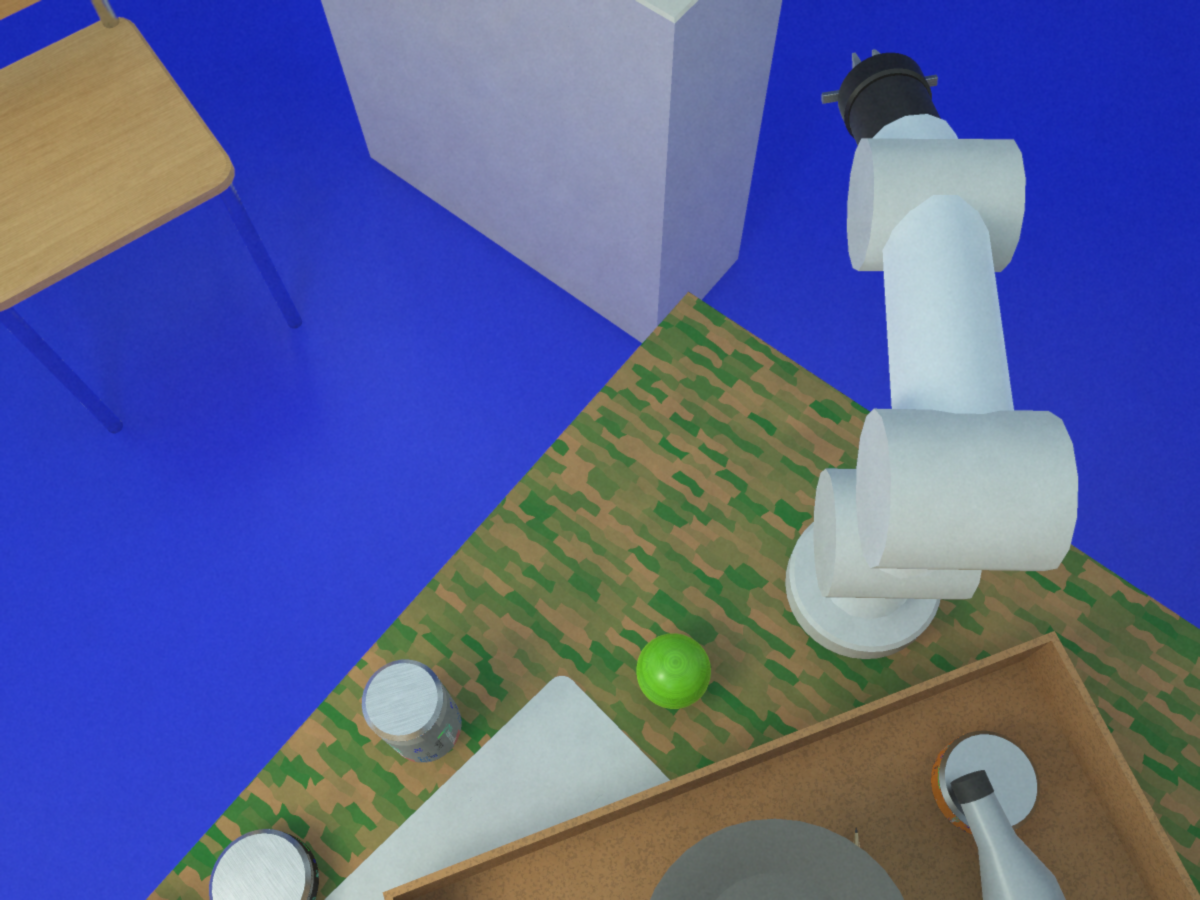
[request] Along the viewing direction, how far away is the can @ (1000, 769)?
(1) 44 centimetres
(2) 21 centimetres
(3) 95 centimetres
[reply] 3
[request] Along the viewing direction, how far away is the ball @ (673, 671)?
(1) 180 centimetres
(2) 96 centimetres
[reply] 2
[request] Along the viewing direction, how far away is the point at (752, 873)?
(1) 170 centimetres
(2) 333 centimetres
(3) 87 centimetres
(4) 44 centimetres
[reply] 3
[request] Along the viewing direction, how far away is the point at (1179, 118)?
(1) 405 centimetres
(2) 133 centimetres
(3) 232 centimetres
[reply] 3
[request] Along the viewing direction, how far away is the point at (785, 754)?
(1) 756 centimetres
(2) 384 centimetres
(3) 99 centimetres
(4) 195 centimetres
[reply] 3
